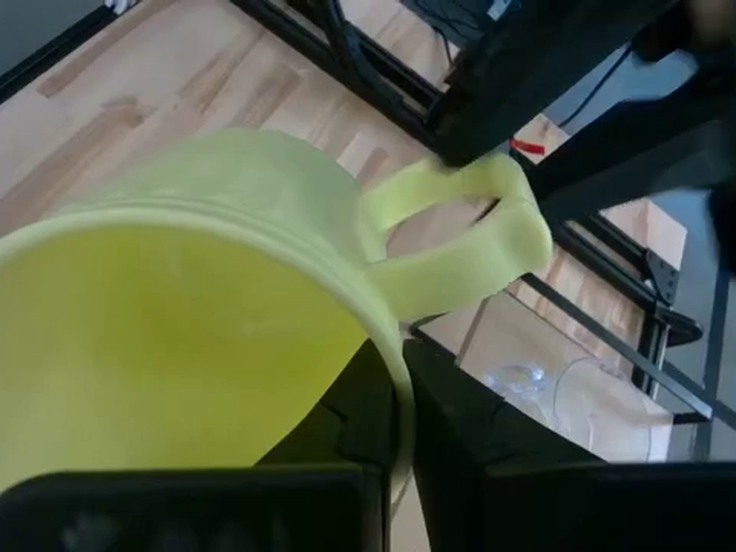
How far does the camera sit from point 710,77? around 12.9cm
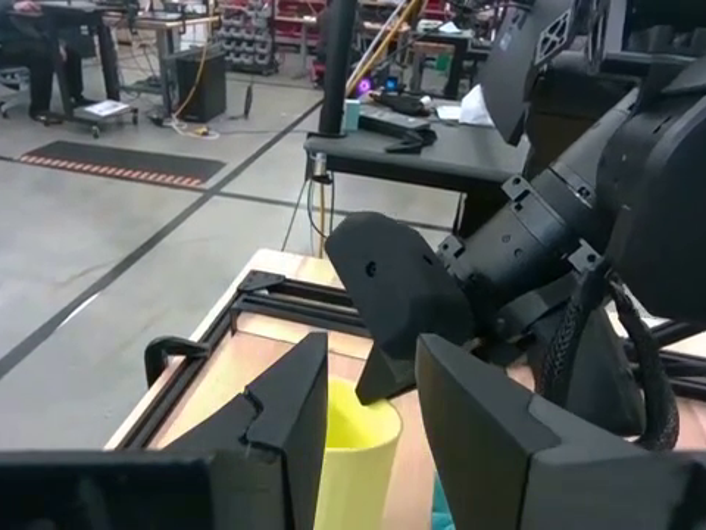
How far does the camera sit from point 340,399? around 28.0cm
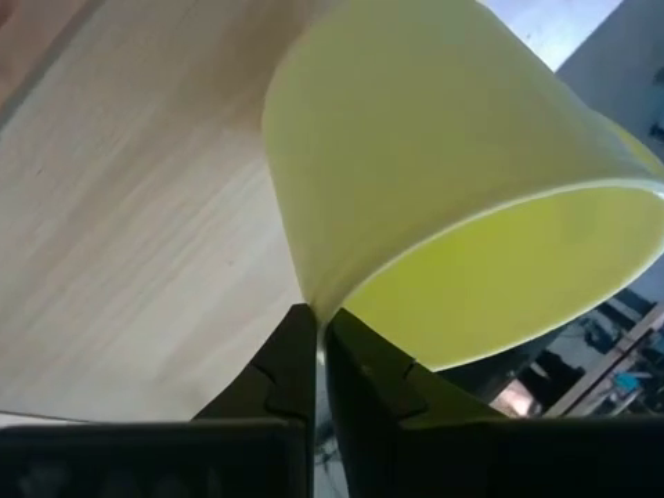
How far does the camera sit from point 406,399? around 6.6cm
